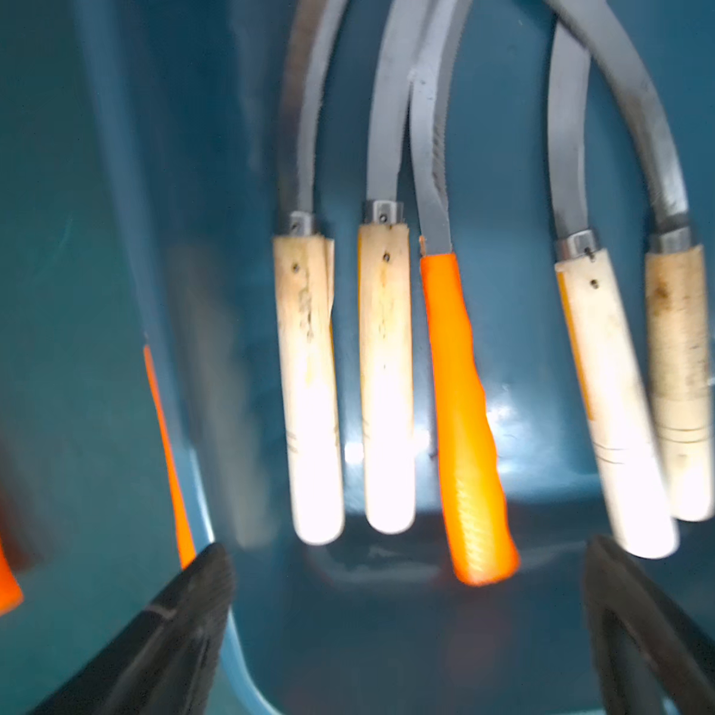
Input: how far in front of the tool tip is the orange handle at (482, 547), along the approach
Output: 0.065 m along the approach axis.
Input: Tell me if the orange handle at (482, 547) is further right than the fingers. Answer yes or no.
Output: Yes
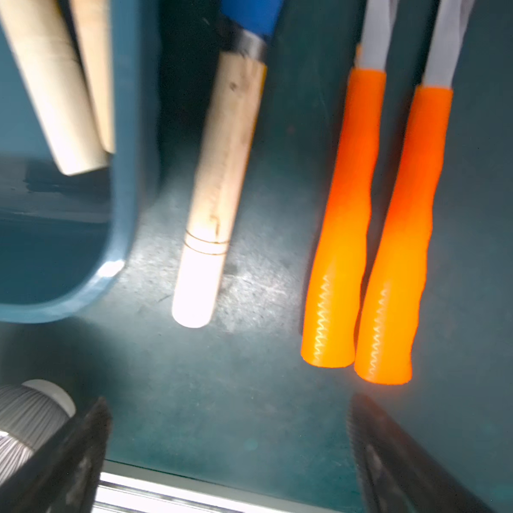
Input: how far in front of the tool tip is the orange handle at (388, 328), along the approach
Output: 0.056 m along the approach axis.
Input: Tell me if the orange handle at (388, 328) is further right than the fingers. Answer yes or no.
Output: Yes
